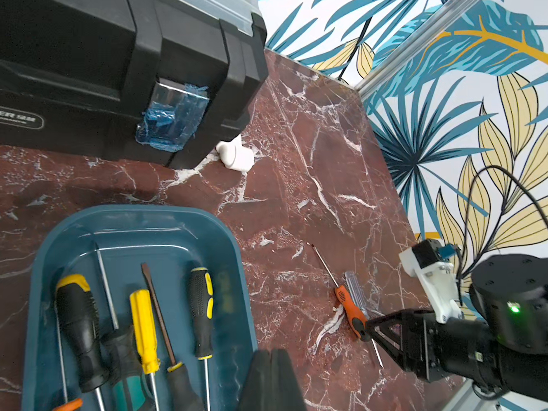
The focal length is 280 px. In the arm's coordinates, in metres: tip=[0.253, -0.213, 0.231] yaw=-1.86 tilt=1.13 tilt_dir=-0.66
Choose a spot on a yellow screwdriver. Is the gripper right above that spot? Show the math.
Yellow screwdriver: pixel (138, 299)
Spot straight below the gripper: (126, 372)
Error right in the picture ≈ 0.000 m
Error up in the picture ≈ 0.054 m
Picture right, in the arm's axes = (cos(yaw), sin(yaw)) = (cos(-1.86), sin(-1.86)) = (-0.285, -0.958)
Picture up, in the arm's axes = (-sin(yaw), cos(yaw)) = (0.958, -0.285)
Move = error right * picture right + error up * picture up = 0.000 * (-0.285, -0.958) + 0.054 * (0.958, -0.285) = (0.052, -0.015) m
New position = tip + move = (0.253, -0.213) + (0.052, -0.015) = (0.305, -0.228) m
Length of the move = sqrt(0.052^2 + (-0.015)^2) = 0.054 m
Lined up (within 0.02 m)? 0.054 >= 0.02, so no
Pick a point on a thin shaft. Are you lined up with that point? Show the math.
Thin shaft: pixel (144, 267)
Spot straight below the gripper: (126, 372)
Error right in the picture ≈ 0.001 m
Error up in the picture ≈ 0.088 m
Picture right, in the arm's axes = (cos(yaw), sin(yaw)) = (cos(-1.86), sin(-1.86)) = (-0.285, -0.958)
Picture up, in the arm's axes = (-sin(yaw), cos(yaw)) = (0.958, -0.285)
Move = error right * picture right + error up * picture up = 0.001 * (-0.285, -0.958) + 0.088 * (0.958, -0.285) = (0.084, -0.026) m
New position = tip + move = (0.253, -0.213) + (0.084, -0.026) = (0.337, -0.239) m
Length of the move = sqrt(0.084^2 + (-0.026)^2) = 0.088 m
Lined up (within 0.02 m)? 0.088 >= 0.02, so no
